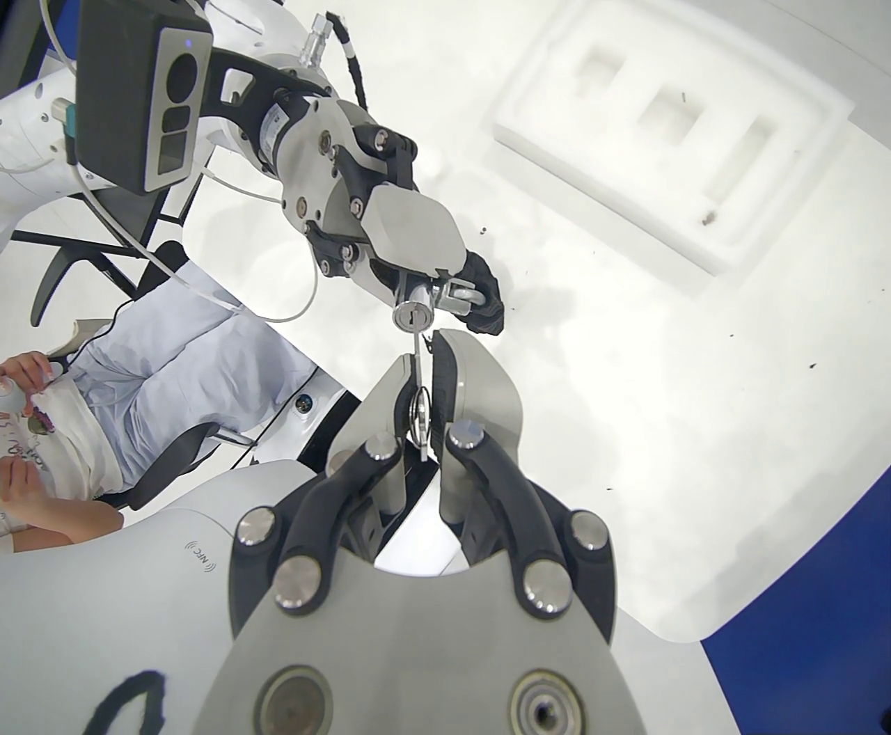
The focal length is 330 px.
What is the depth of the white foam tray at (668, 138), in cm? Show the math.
Physical size ≈ 21.9 cm
Opposite edges: (613, 210), (729, 25)
Apparent size = √((729 - 613)² + (210 - 25)²) = 218 px
Depth = focal length × physical size / apparent size = 330 × 21.9 / 218 = 33.2 cm
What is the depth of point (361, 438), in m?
0.091
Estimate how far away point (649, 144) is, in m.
0.332
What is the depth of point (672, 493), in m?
0.382
